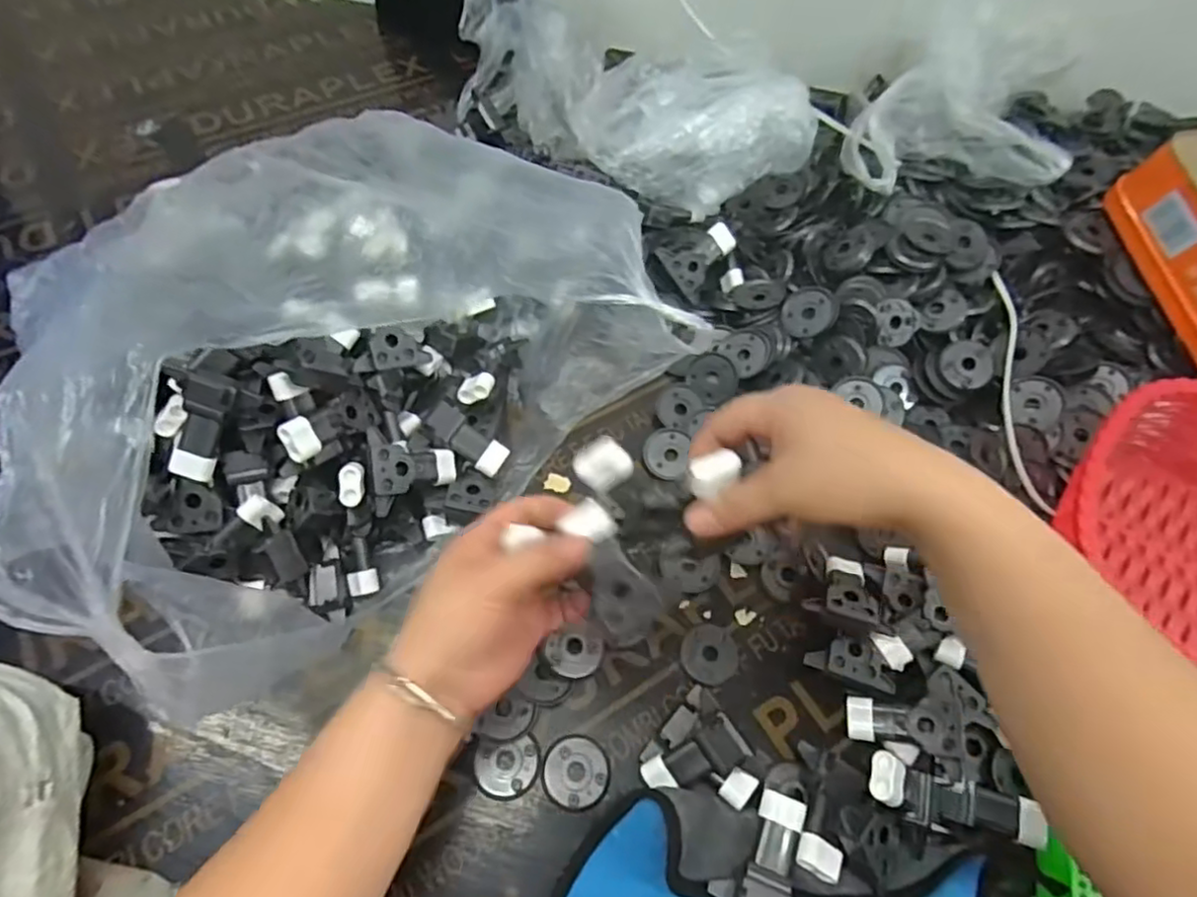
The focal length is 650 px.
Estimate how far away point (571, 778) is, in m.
0.396
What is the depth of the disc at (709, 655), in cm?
44.1
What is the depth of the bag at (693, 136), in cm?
57.6
